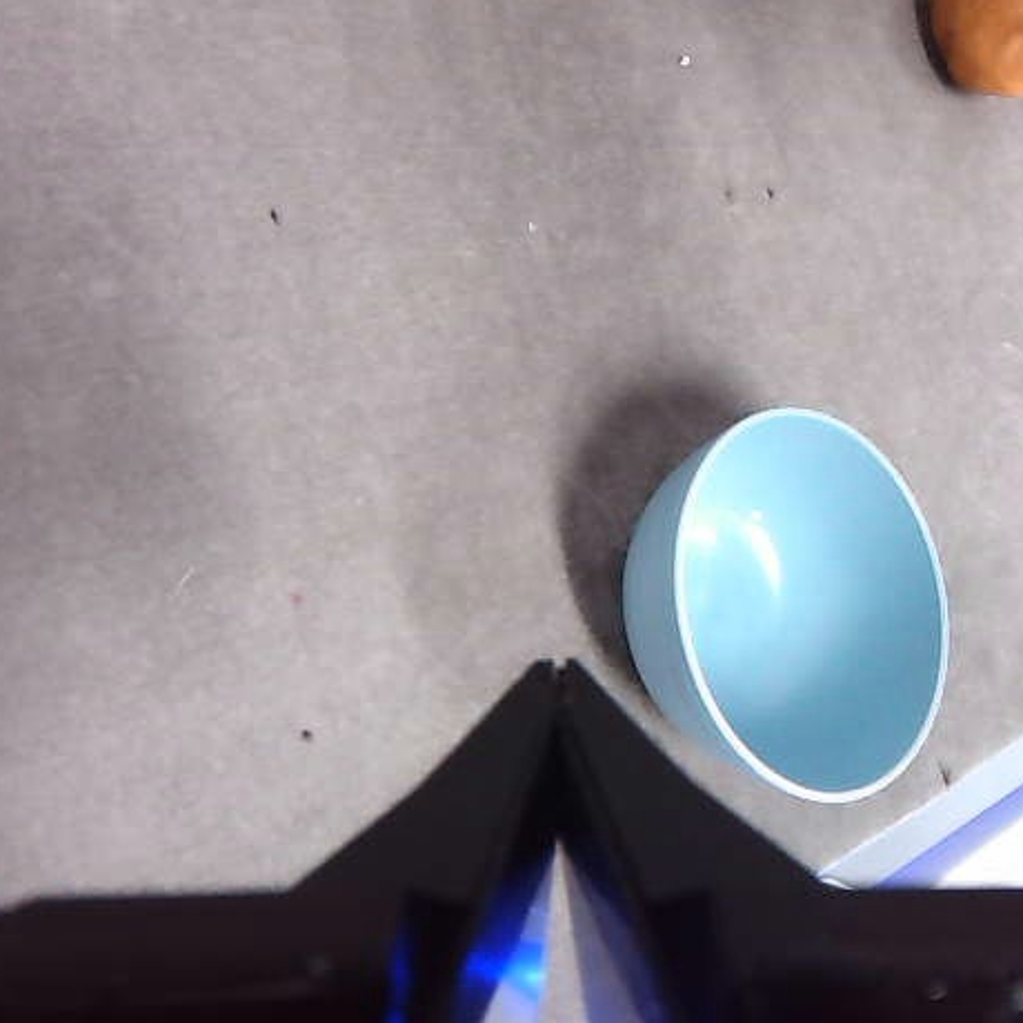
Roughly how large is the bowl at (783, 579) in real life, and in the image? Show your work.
True span ≈ 11.7 cm
Opposite edges: (649, 501), (940, 694)
Span in the image = sqrt((940 - 649)^2 + (694 - 501)^2) = 349 px
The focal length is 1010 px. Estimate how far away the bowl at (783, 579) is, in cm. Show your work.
Distance from the camera = focal length * true span / span in the image = 1010 * 11.7 / 349 = 33.9 cm
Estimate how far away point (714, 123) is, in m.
0.404
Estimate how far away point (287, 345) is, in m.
0.287
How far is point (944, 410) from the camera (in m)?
0.456
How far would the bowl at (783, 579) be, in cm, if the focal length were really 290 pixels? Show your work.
Distance from the camera = focal length * true span / span in the image = 290 * 11.7 / 349 = 9.7 cm
